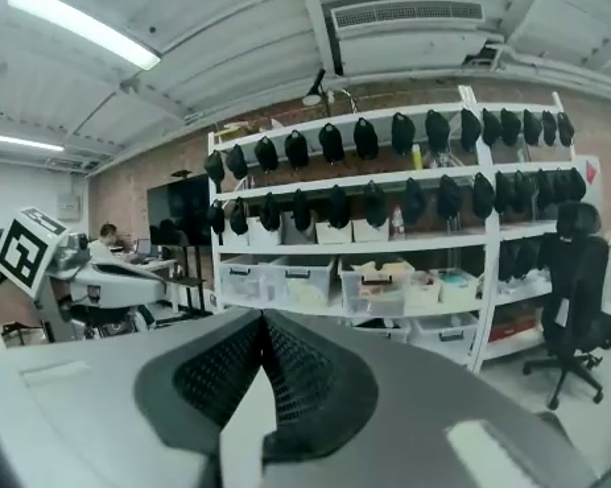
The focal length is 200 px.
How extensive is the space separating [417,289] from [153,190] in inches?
107.15

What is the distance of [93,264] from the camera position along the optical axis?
15.7 cm

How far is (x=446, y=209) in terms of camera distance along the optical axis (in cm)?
109.0

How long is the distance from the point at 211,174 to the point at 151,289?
144.1 cm

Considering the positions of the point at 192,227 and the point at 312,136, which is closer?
the point at 312,136

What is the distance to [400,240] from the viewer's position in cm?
126.8

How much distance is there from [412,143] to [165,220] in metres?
2.392

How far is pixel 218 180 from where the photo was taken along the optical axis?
142.0cm

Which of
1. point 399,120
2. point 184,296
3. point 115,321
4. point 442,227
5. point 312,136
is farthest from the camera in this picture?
point 184,296

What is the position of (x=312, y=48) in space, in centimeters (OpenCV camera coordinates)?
(16.0, -189.0, 141.4)

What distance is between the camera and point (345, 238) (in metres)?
1.348

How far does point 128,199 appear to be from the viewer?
258.1 cm

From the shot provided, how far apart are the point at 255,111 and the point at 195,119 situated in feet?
2.741

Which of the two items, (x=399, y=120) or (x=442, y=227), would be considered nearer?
(x=399, y=120)

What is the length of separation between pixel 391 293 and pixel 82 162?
5.684 meters

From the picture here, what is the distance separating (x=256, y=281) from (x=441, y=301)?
4.165ft

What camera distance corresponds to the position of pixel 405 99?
1.598m

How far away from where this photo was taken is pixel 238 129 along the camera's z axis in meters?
1.354

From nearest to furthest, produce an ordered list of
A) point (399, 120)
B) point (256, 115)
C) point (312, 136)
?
point (399, 120) < point (312, 136) < point (256, 115)

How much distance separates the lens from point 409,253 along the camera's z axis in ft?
5.956

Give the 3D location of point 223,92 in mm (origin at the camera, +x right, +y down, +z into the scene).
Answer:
(-974, -1901, 1917)

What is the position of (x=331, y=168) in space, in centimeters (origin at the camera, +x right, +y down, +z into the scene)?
(27.2, -72.3, 184.8)

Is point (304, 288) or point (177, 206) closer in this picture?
point (304, 288)
